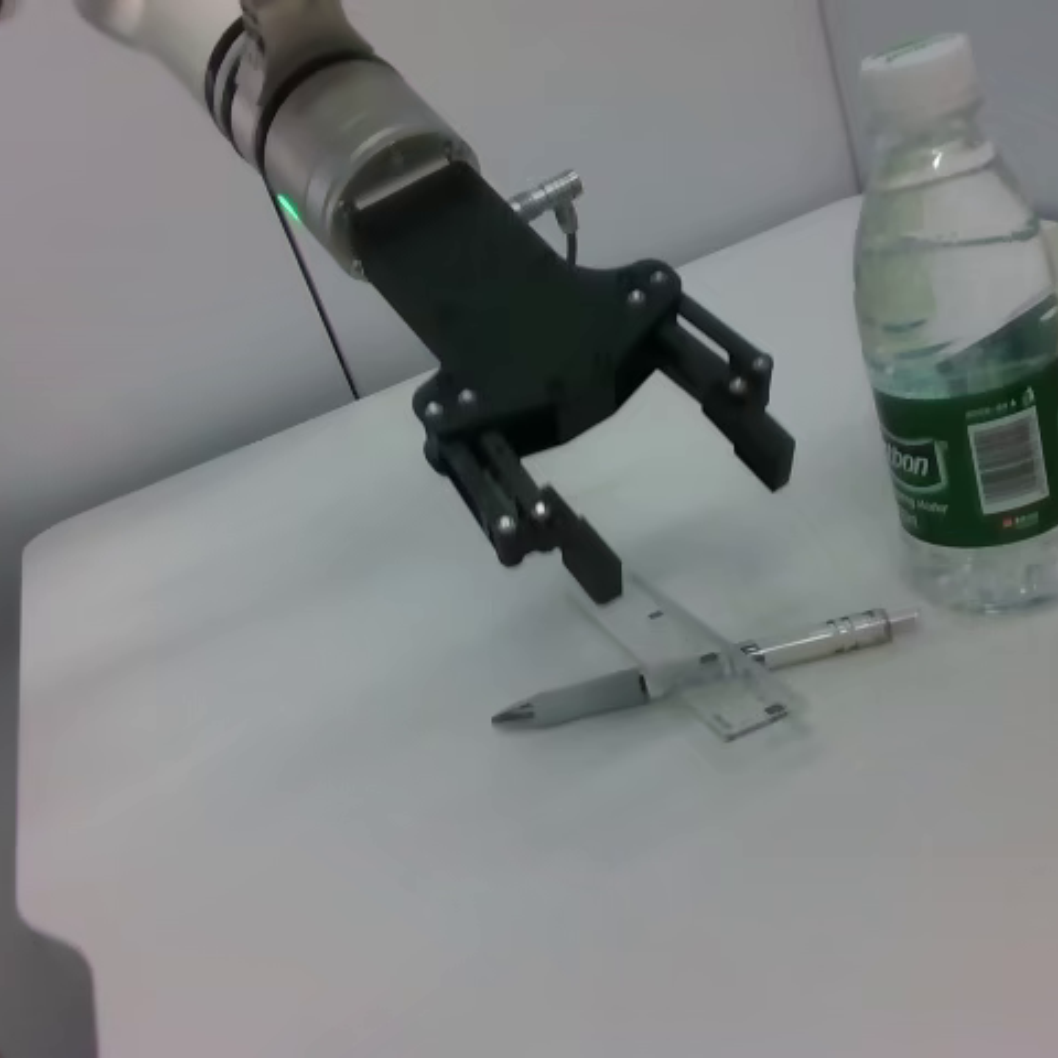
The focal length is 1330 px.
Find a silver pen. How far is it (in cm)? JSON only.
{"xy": [867, 629], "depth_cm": 44.2}
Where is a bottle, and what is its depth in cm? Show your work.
Pixel: (955, 281)
Edge pixels: (907, 44), (1014, 607)
Span in pixels = √((1014 - 907)² + (607 - 44)²) = 573 px
Actual span ≈ 17.9 cm
Depth = focal length · actual span / span in pixels = 1330 · 17.9 / 573 = 41.5 cm
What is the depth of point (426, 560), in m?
0.60
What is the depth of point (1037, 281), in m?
0.40
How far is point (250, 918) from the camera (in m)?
0.41
